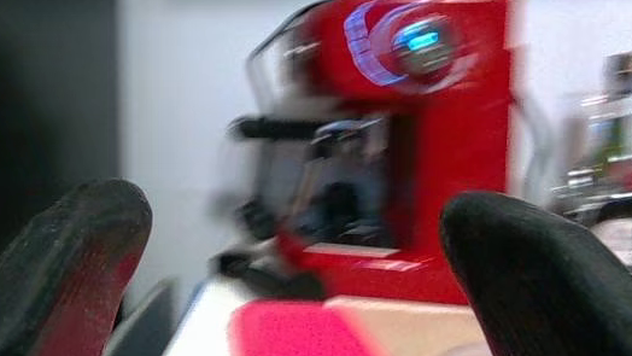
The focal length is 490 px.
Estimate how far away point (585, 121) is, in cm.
56.3
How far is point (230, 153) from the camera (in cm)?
66.5
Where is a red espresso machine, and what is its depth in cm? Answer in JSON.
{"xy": [405, 71], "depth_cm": 43.6}
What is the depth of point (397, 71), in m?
0.437
